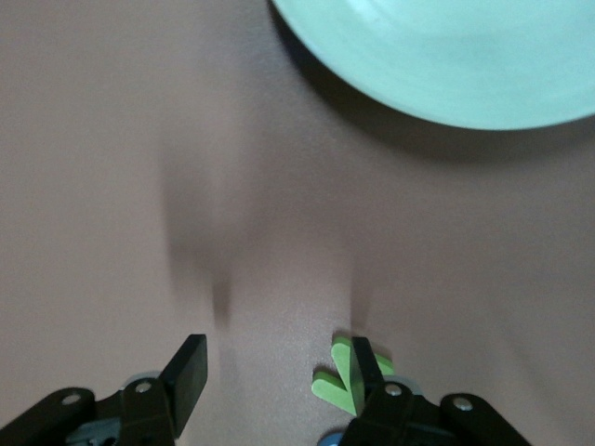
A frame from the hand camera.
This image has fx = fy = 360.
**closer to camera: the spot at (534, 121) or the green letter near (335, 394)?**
spot at (534, 121)

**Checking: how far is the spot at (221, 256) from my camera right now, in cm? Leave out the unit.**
17.7

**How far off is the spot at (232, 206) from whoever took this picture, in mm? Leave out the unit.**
174

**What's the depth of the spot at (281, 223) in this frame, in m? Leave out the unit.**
0.172

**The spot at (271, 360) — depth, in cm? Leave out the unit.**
17.9

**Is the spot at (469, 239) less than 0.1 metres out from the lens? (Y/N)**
N

